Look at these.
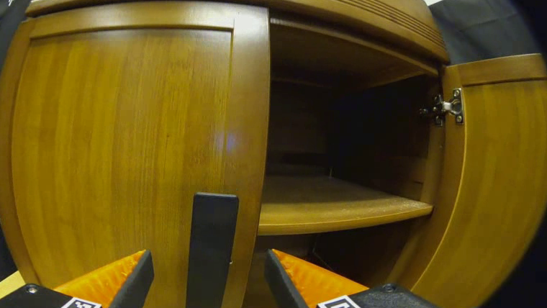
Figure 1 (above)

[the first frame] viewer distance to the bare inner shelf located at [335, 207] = 11in
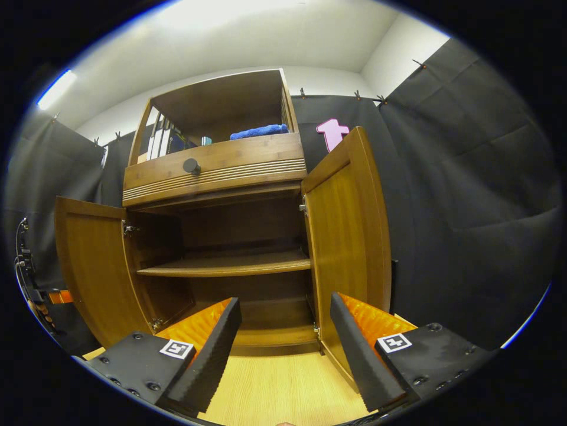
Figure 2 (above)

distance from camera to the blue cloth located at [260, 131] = 20in
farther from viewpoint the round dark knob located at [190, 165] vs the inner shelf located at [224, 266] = the inner shelf
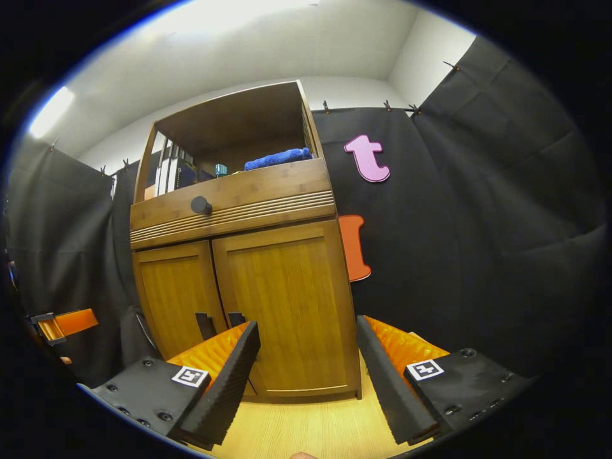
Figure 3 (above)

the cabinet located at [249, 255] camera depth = 16in
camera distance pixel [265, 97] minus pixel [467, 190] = -6in
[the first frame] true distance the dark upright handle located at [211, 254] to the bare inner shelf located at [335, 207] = 7in
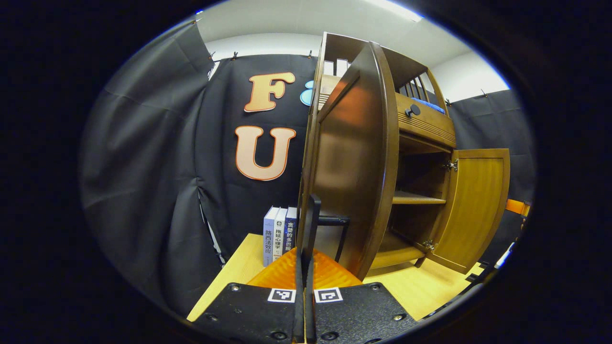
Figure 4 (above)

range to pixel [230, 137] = 30in
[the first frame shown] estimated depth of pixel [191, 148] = 7in
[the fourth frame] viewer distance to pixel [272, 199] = 32in
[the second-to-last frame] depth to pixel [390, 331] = 4in
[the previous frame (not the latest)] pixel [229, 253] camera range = 17in
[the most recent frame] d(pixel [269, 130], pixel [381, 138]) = 29in
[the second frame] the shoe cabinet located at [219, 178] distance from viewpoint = 18in
